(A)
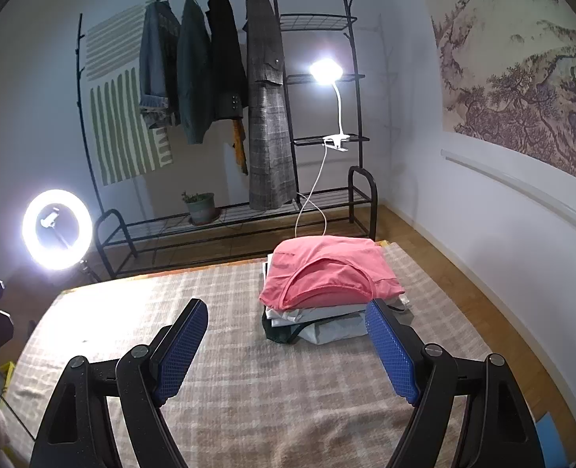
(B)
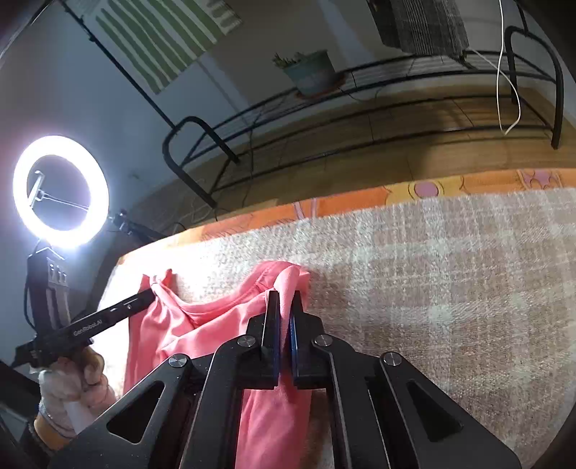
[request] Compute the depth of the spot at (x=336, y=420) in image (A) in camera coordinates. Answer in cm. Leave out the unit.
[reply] 28.3
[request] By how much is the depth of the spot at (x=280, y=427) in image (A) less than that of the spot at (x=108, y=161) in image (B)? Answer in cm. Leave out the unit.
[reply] 123.3
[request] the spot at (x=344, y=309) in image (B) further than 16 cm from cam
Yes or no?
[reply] no
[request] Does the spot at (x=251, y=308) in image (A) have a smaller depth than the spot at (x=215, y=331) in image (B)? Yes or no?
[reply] no
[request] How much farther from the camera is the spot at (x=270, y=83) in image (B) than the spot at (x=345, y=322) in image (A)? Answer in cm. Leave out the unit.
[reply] 47.0
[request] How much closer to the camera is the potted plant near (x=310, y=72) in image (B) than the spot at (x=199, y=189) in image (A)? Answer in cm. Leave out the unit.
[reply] 102.3
